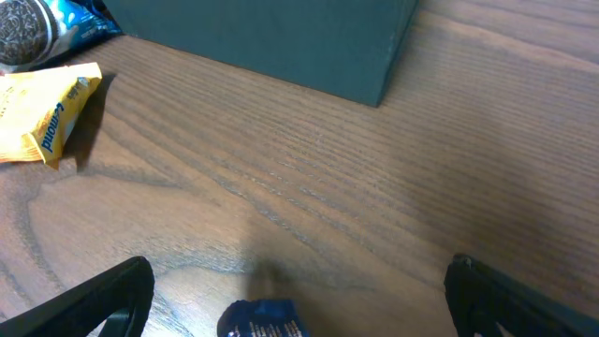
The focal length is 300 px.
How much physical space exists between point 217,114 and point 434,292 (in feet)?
0.508

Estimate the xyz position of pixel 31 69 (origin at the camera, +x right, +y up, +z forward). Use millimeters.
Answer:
(-189, 69, 214)

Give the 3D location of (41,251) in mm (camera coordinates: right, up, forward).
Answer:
(-133, -44, 157)

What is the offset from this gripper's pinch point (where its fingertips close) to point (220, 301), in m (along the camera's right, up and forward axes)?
(-0.035, -0.028, 0.046)

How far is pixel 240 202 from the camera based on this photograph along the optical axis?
16.4 cm

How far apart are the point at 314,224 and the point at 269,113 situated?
77 mm

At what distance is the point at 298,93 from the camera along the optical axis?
197mm

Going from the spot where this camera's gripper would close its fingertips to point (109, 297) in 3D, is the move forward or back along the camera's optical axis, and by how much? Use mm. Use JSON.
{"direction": "back", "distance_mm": 19}

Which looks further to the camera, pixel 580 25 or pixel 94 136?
pixel 580 25

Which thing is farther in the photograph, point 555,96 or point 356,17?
point 555,96

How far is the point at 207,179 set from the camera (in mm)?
171

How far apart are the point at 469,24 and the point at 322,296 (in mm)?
214

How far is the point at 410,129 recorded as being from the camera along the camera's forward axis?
17.9 centimetres

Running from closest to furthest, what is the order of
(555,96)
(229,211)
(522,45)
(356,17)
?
(356,17)
(229,211)
(555,96)
(522,45)

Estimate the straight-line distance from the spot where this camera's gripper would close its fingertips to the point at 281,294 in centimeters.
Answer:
5.2

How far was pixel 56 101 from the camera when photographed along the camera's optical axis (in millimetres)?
174

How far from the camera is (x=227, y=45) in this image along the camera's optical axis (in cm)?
19.6

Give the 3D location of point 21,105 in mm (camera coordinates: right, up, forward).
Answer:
(-154, 35, 168)

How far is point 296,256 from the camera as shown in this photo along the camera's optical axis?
149mm

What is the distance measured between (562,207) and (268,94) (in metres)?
0.174

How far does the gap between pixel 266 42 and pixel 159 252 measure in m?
0.130

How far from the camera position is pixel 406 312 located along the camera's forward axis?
0.134m

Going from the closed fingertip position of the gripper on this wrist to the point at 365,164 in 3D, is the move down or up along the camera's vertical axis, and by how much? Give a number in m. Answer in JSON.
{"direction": "up", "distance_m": 0.036}

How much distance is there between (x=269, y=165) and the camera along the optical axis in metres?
0.173

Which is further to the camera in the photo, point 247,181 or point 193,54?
point 193,54

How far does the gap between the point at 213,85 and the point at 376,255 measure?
148 millimetres

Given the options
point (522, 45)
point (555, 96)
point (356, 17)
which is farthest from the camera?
point (522, 45)
